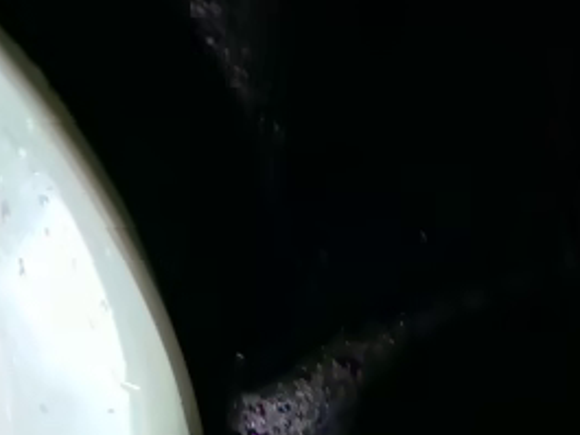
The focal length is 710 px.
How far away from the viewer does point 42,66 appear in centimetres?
9.1

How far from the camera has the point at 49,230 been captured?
0.326 feet

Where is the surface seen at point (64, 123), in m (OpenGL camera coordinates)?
(-0.031, 0.013, -0.093)

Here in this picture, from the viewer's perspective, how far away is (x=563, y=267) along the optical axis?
9.5 centimetres

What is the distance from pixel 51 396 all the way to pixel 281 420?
0.04 metres

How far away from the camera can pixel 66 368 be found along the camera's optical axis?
0.352 ft

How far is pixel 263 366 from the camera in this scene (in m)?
0.10

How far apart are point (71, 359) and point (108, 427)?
0.043 ft

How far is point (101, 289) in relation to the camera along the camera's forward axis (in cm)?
10.2

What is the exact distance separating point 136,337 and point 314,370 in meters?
0.03

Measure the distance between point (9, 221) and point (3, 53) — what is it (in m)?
0.02

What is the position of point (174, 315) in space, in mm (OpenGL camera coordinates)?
(-17, -14, -103)

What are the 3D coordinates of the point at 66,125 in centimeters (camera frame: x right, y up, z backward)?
(-3.1, 1.3, -9.3)

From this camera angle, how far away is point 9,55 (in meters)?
0.09

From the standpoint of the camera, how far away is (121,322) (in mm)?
104

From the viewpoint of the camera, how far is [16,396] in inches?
4.34
